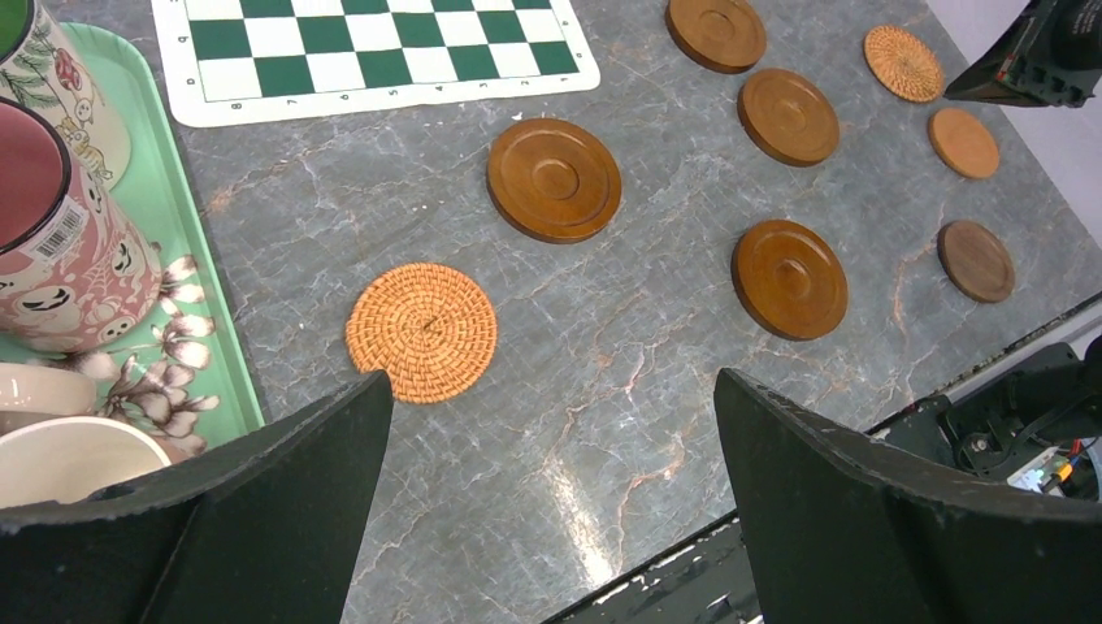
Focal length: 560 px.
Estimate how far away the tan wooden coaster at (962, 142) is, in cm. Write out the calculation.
True size ~ 9.1 cm
Opposite edges: (937, 112), (991, 175)
Size in pixels = sqrt((991 - 937)**2 + (175 - 112)**2) = 83 px
Distance from the camera = focal length * true size / size in pixels = 560 * 9.1 / 83 = 61.4 cm
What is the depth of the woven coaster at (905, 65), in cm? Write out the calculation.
True size ~ 10.7 cm
Opposite edges: (870, 31), (936, 97)
Size in pixels = sqrt((936 - 870)**2 + (97 - 31)**2) = 93 px
Distance from the camera = focal length * true size / size in pixels = 560 * 10.7 / 93 = 64.4 cm
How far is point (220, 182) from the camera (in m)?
0.38
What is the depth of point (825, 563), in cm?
8.9
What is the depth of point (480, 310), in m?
0.40
